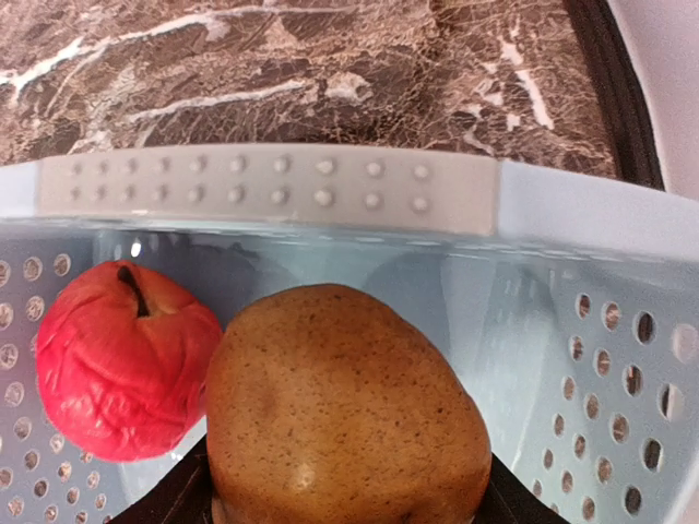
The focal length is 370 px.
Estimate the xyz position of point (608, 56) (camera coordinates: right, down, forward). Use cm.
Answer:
(11.9, -9.1, 11.8)

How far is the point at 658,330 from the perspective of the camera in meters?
0.071

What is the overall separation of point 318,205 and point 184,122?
0.377 ft

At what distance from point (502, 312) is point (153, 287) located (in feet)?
0.398

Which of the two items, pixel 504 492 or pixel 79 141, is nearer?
pixel 504 492

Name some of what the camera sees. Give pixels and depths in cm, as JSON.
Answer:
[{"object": "brown-orange fruit", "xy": [344, 411], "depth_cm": 6.3}]

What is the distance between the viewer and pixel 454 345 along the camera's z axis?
131 mm

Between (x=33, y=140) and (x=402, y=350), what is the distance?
203 millimetres

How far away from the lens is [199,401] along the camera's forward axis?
0.337ft

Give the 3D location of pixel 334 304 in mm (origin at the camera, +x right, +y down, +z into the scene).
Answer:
(-1, 9, 78)

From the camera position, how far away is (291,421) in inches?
2.48

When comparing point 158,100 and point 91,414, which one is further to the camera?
point 158,100

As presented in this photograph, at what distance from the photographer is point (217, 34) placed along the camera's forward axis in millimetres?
130

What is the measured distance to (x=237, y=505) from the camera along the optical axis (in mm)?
62

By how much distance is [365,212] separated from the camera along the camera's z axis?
5.0cm

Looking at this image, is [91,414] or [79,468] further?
[79,468]

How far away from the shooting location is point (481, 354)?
0.428 ft

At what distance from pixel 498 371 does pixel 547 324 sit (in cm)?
2.6
